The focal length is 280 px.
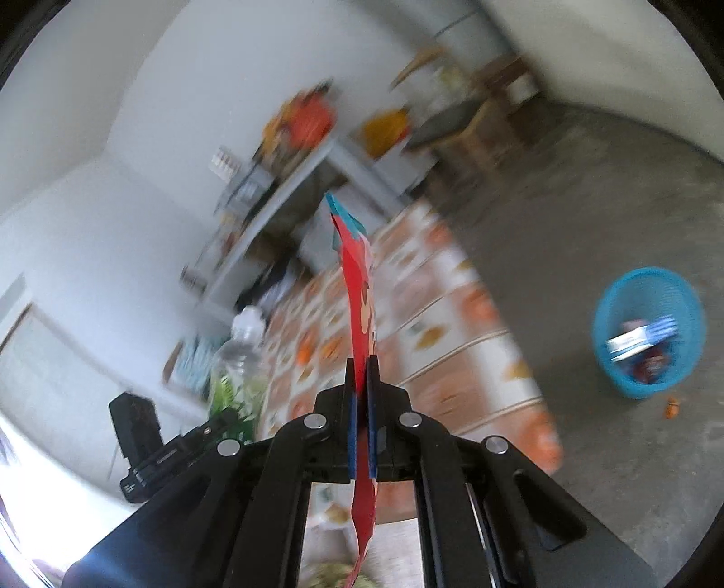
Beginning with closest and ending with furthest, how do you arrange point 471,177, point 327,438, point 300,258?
point 327,438 < point 471,177 < point 300,258

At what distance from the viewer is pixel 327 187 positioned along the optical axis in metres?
1.94

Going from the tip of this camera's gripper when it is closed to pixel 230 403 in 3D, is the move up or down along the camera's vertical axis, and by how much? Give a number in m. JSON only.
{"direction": "down", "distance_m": 0.074}

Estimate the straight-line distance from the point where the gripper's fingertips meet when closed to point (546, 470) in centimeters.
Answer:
20.5

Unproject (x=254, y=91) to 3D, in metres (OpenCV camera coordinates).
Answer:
(-0.835, -1.659, 1.653)

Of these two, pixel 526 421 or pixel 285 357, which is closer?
pixel 526 421

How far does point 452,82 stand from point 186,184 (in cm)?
239.4

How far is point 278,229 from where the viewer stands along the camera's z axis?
234.6 cm

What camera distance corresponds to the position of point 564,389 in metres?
0.54

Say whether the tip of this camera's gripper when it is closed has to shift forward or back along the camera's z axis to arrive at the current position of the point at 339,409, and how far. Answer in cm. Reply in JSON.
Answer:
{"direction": "back", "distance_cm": 4.1}

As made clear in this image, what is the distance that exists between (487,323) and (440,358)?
74mm

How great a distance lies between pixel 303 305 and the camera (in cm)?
79.1

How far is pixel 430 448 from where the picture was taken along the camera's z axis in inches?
2.56

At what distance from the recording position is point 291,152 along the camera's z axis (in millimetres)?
1121

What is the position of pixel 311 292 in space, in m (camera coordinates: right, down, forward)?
(-0.136, -0.019, 0.798)

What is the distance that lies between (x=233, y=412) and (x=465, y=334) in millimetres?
281

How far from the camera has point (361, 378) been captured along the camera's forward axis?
0.10 m

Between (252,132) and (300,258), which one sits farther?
(252,132)

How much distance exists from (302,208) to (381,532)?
211.6cm

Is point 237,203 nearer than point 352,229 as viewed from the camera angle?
No

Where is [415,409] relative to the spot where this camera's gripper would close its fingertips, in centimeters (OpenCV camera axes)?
(6.7, 9.6, 18.3)

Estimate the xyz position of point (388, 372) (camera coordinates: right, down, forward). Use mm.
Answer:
(43, 104, 386)

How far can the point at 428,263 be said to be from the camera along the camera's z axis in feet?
1.52

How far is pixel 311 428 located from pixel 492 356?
267mm

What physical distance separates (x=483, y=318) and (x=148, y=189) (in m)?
3.04

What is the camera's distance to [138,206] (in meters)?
1.90

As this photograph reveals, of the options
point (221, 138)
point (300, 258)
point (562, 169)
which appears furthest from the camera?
point (221, 138)
